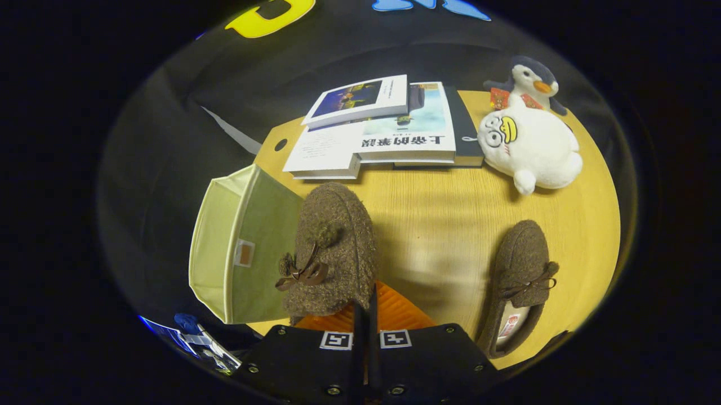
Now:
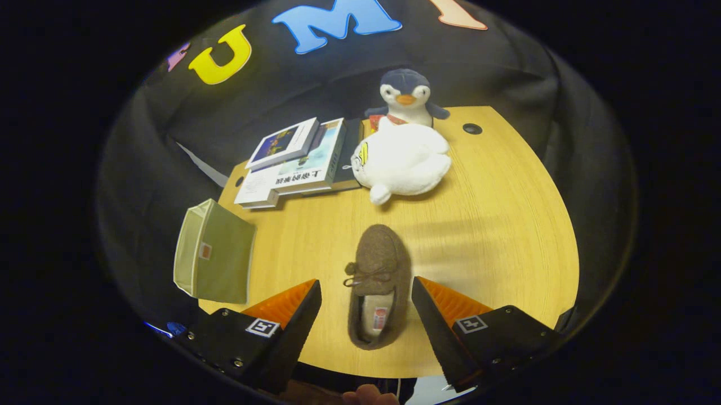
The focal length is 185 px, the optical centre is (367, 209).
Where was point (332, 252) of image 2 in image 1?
[451, 251]
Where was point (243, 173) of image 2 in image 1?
[291, 133]
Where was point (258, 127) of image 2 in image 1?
[311, 84]
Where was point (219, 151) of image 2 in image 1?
[251, 110]
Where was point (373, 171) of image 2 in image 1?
[522, 153]
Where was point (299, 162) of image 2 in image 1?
[398, 121]
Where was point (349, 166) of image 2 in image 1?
[473, 139]
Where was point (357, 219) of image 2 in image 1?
[482, 208]
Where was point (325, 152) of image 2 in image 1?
[439, 115]
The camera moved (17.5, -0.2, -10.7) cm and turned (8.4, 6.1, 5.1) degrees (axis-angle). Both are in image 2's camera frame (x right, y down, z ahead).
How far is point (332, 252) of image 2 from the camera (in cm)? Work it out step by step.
Match in image 1: (451, 251)
Lens distortion: too large to triangulate
Depth ≈ 35.5 cm
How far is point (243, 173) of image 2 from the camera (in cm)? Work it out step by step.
Match in image 1: (291, 133)
Lens distortion: too large to triangulate
Depth ≈ 67.0 cm
